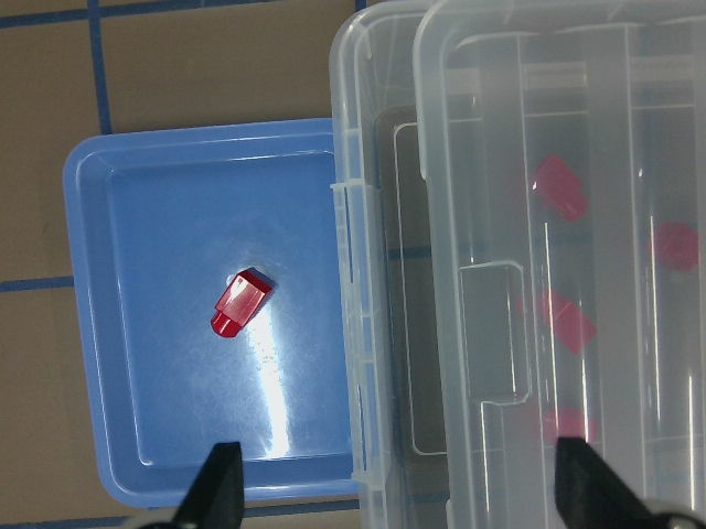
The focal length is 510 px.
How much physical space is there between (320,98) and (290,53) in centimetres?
4.7

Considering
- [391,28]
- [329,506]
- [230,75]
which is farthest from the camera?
[329,506]

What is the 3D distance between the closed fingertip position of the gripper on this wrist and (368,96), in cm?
23.7

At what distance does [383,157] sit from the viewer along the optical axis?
45.8 centimetres

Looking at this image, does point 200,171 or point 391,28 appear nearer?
point 391,28

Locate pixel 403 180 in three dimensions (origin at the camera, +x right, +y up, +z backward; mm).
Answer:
(42, 78, -460)

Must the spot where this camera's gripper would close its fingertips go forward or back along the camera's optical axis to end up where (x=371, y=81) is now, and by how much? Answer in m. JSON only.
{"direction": "forward", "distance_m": 0.183}

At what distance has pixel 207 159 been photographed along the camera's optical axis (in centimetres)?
45.7

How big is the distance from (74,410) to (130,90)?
30.3 cm

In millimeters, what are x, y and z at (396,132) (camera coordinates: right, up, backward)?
(36, 119, -456)

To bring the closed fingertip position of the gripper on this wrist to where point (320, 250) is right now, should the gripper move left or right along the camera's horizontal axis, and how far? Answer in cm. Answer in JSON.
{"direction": "left", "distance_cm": 4.5}

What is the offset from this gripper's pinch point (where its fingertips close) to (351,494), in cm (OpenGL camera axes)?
(-1.7, -15.8, -32.4)

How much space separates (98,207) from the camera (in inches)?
17.99

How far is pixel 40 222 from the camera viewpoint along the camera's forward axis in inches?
18.49

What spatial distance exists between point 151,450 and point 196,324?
0.130m

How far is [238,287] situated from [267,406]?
122 millimetres

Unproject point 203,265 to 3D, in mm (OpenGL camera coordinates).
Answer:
(-140, 1, -471)

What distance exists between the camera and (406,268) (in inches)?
18.36

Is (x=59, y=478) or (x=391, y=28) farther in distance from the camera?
(x=59, y=478)

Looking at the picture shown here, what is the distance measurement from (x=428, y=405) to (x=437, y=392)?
0.046 ft

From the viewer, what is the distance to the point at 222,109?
0.459m

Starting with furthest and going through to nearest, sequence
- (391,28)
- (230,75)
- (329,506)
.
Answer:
(329,506), (230,75), (391,28)

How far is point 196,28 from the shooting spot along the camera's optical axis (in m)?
0.453

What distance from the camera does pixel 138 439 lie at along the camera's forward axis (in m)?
0.484

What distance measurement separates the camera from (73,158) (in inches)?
17.18

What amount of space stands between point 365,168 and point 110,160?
267mm
